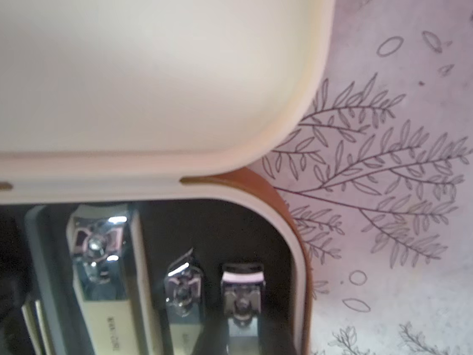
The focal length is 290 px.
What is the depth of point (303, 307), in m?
0.089
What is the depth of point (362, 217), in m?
0.096
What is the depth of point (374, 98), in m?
0.085
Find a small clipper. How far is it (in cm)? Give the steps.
Position in the image: (183, 283)
Edges: (167, 313), (203, 313)
Size in pixels = 203 - 167 = 36 px
Real size ≈ 1.1 cm
Distance = focal length · real size / size in pixels = 290 · 1.1 / 36 = 8.9 cm
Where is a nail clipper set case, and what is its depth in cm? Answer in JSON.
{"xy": [82, 35], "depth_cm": 6.5}
